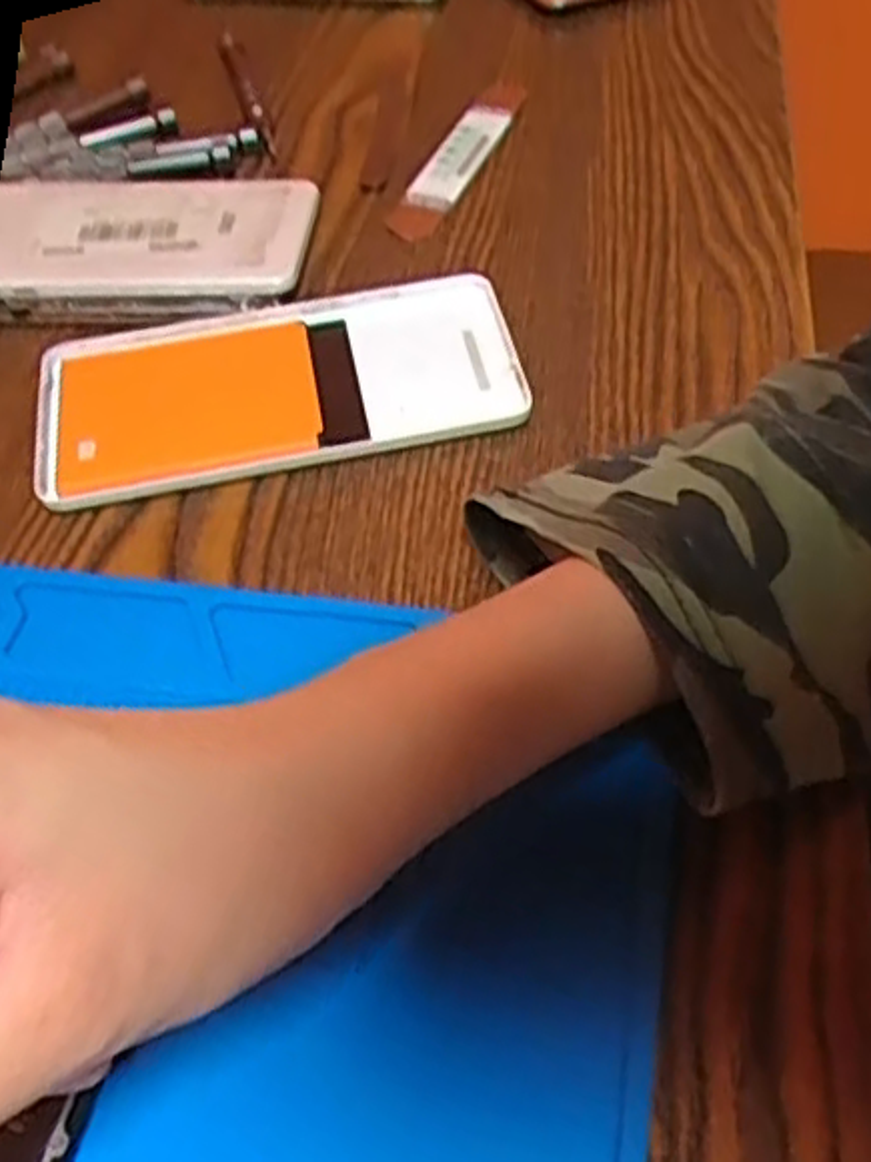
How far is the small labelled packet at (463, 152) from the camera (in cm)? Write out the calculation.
Endpoints: (513, 83), (401, 239)
Actual span ≈ 7.9 cm
Apparent span = sqrt((513 - 401)^2 + (239 - 83)^2) = 192 px
Focal length ≈ 1130 px
Depth = focal length * actual span / apparent span = 1130 * 7.9 / 192 = 46.5 cm
